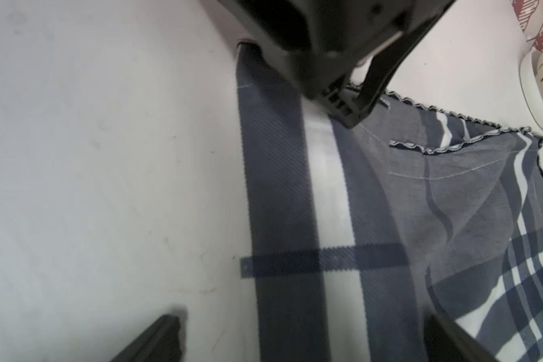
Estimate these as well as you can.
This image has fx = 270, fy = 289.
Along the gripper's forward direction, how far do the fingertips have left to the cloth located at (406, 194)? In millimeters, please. 84mm
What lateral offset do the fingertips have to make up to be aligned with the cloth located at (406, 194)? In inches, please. Right by 2.6in
